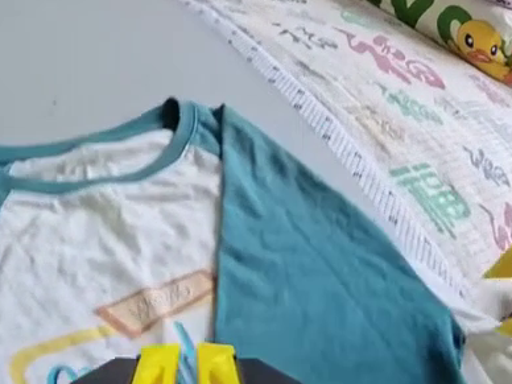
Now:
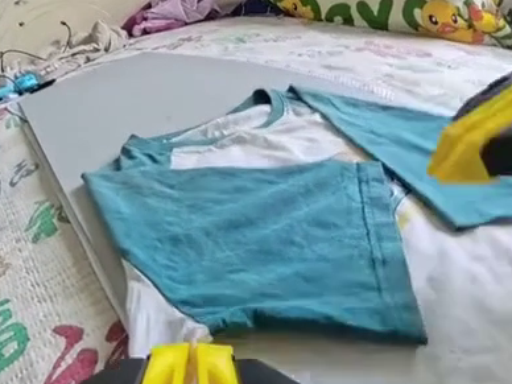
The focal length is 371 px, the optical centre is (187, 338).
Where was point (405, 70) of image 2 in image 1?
[396, 105]
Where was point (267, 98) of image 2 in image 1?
[178, 114]
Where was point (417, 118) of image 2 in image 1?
[350, 224]
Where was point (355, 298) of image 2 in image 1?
out of view
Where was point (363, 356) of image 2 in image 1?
out of view
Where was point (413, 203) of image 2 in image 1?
out of view
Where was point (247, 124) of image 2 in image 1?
[119, 167]
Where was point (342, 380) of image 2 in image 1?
out of view
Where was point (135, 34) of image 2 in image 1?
out of view
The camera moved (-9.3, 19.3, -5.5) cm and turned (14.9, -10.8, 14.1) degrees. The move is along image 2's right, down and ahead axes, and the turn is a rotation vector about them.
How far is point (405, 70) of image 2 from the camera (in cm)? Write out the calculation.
In image 1: (396, 105)
Lens distortion: too large to triangulate
Depth: about 51.4 cm
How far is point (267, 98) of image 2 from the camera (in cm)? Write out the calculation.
In image 1: (178, 114)
Lens distortion: too large to triangulate
Depth: about 43.4 cm
